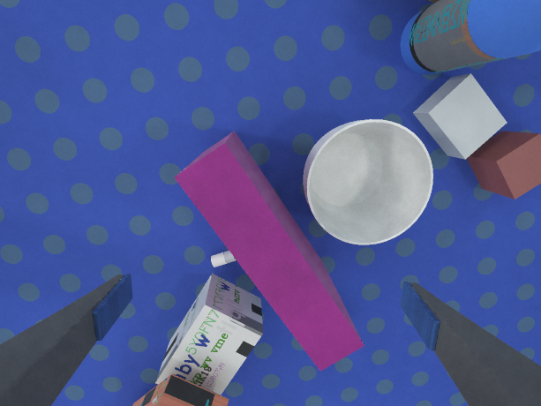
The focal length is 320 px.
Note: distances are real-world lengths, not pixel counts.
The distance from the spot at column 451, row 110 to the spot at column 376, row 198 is 3 in.
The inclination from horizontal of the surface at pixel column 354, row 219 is 75°.
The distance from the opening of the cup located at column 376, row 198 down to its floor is 2 in.
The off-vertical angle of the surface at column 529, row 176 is 90°.
